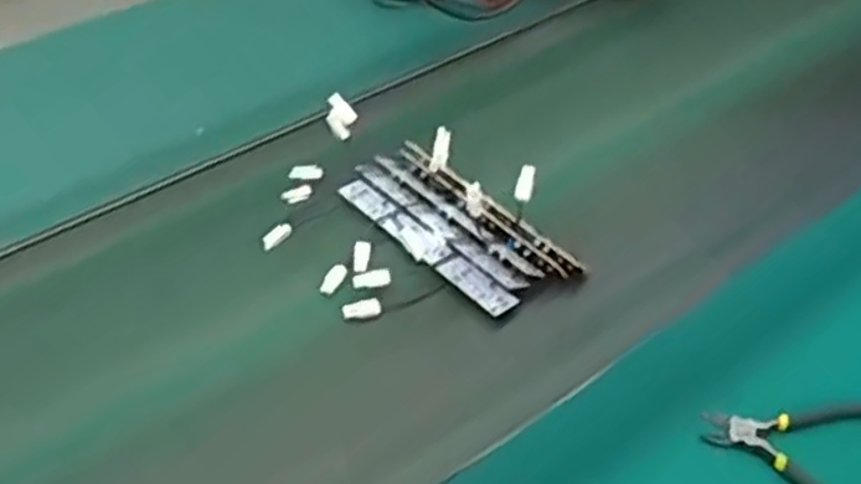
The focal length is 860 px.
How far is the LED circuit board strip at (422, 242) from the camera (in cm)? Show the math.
Opposite edges: (354, 176), (516, 308)
True size ≈ 16.4 cm
Size in pixels = sqrt((516 - 354)^2 + (308 - 176)^2) = 209 px
Distance = focal length * true size / size in pixels = 860 * 16.4 / 209 = 67.5 cm
